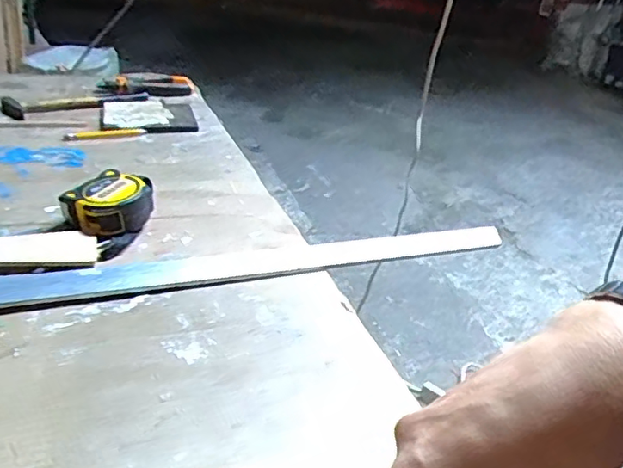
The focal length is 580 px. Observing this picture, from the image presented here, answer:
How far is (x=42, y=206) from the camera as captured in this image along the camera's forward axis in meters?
0.560

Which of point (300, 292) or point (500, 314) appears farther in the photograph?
point (500, 314)

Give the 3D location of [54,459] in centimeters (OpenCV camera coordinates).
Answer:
(-13.9, 12.2, 31.4)

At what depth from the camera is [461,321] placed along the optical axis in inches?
71.69

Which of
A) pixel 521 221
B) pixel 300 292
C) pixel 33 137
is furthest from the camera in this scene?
pixel 521 221

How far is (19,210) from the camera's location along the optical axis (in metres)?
0.555

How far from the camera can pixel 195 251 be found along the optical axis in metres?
0.522

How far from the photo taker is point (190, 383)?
0.378 meters

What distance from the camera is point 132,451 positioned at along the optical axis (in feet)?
1.067

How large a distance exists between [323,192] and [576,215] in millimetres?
1142

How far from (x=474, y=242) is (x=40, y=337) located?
413 millimetres

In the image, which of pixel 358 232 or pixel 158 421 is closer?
pixel 158 421

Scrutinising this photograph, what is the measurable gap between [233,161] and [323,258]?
0.254 m

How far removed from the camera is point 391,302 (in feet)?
5.982

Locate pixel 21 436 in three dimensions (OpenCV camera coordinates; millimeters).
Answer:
(-163, 114, 326)

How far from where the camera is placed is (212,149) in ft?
2.505

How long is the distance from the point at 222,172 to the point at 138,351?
331mm

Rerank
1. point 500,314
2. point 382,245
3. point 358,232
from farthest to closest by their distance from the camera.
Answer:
point 358,232 > point 500,314 > point 382,245

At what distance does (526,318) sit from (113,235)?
1632 mm

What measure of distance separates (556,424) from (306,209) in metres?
2.187

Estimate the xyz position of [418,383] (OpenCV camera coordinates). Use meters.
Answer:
(0.288, 0.401, 1.558)

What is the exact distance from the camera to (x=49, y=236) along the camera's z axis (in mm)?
491

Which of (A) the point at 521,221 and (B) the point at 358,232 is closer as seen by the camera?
(B) the point at 358,232
